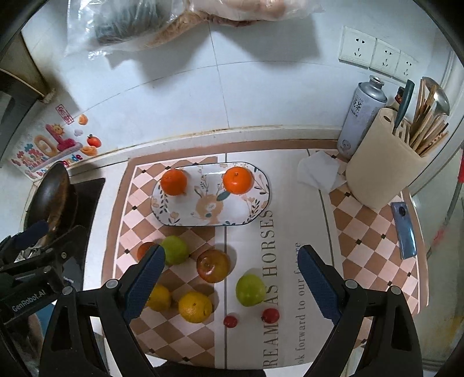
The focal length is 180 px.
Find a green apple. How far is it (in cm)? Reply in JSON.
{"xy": [174, 249], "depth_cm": 32.7}
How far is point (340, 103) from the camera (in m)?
0.357
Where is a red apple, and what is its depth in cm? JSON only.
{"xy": [213, 265], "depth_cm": 29.8}
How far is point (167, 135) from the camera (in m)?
0.476
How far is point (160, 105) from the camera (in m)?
0.379
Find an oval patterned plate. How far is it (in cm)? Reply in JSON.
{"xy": [185, 216], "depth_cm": 39.9}
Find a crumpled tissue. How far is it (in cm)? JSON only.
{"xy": [319, 171], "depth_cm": 40.2}
